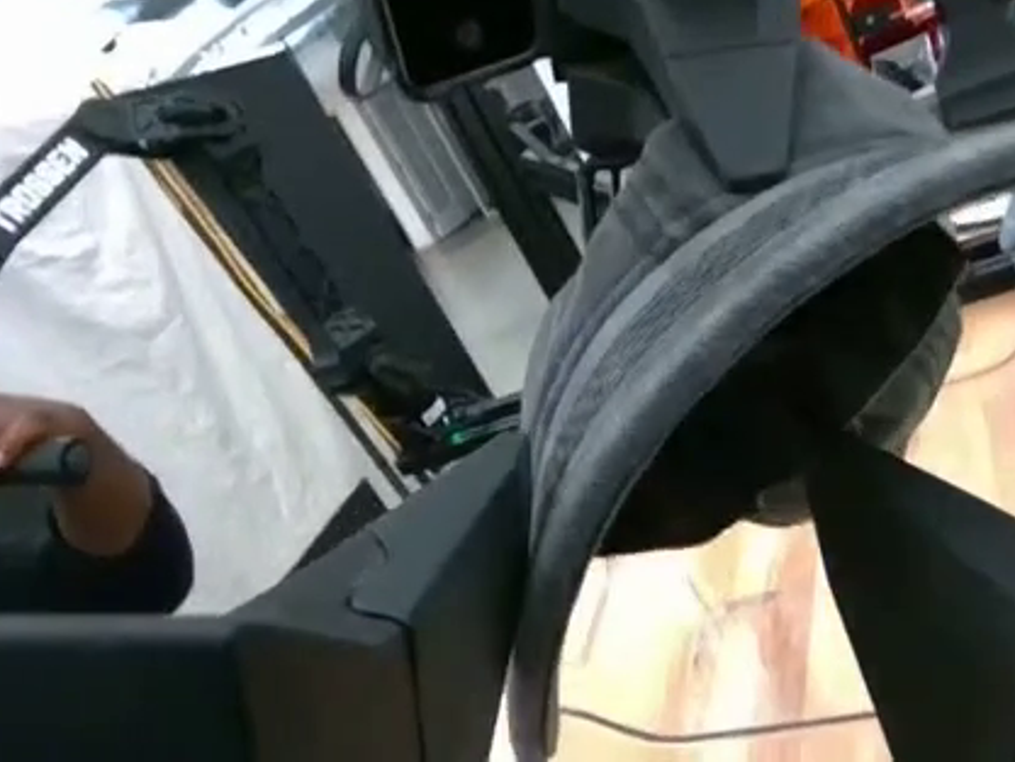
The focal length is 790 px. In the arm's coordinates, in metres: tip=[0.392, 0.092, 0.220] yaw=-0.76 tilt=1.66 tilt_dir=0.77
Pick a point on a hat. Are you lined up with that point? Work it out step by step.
Hat: at (709, 261)
Spot straight below the gripper: (665, 463)
Error right in the picture ≈ 0.017 m
Error up in the picture ≈ -0.012 m (measured parallel to the ground, though from here the point appears above the landing spot)
Picture right, in the arm's axes = (cos(yaw), sin(yaw)) = (cos(-0.76), sin(-0.76)) = (0.725, -0.689)
Picture up, in the arm's axes = (-sin(yaw), cos(yaw)) = (0.689, 0.725)
Move = error right × picture right + error up × picture up = 0.017 × (0.725, -0.689) + (-0.012) × (0.689, 0.725) = (0.004, -0.020) m
Target = tip + move = (0.392, 0.092) + (0.004, -0.020) = (0.396, 0.072) m
Distance to move = √(0.004² + (-0.020)²) = 0.02040 m
Lined up (within 0.02 m)? 0.02040 ≥ 0.02, so no
